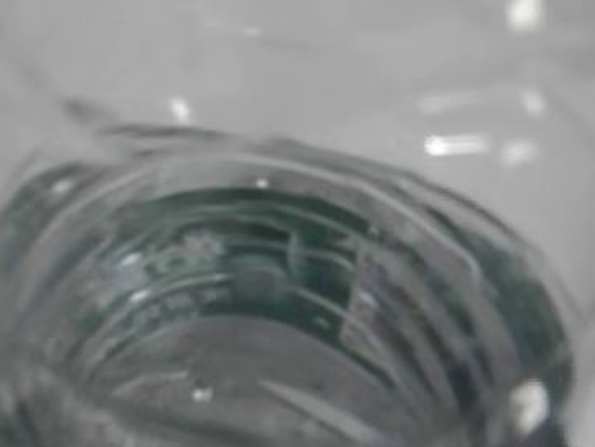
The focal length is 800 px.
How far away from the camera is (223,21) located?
11.52 inches

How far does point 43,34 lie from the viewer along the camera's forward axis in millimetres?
271

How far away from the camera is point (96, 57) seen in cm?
26.8

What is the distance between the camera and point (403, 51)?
29.5 centimetres

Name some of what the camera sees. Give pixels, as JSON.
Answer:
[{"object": "bottle", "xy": [314, 290]}]

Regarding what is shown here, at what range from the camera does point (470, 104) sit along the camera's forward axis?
10.97 inches

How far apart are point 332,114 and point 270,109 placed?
21mm

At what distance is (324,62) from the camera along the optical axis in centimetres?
28.5

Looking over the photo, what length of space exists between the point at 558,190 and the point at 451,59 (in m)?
0.070

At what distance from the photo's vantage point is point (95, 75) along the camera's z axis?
10.31 inches

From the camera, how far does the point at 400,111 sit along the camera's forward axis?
0.272 m

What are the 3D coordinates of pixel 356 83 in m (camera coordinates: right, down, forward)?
(0.021, -0.049, 0.279)

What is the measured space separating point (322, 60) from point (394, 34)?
0.034 meters

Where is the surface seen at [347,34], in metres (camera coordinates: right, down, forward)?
(0.018, -0.070, 0.298)
